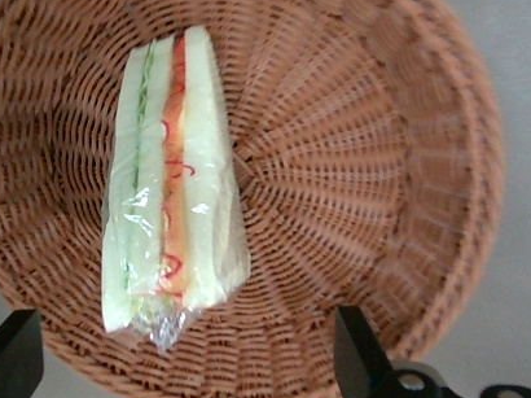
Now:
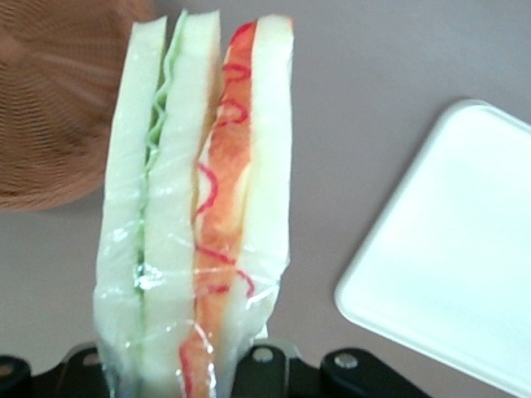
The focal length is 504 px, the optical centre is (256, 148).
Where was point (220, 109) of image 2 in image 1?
moved
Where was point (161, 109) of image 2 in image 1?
moved
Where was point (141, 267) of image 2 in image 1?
moved
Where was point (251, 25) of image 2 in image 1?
moved
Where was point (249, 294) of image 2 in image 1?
moved
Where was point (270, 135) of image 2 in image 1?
moved
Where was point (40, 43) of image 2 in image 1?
[267, 158]
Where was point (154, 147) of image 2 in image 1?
moved
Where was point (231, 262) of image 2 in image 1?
moved
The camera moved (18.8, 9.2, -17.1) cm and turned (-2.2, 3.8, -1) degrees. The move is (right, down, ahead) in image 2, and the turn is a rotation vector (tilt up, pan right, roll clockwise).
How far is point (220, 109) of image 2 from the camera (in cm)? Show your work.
In image 1: it moved, so can't triangulate
Estimated depth ≈ 14.6 cm
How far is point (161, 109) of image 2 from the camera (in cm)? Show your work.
In image 1: it moved, so can't triangulate
Estimated depth ≈ 14.4 cm
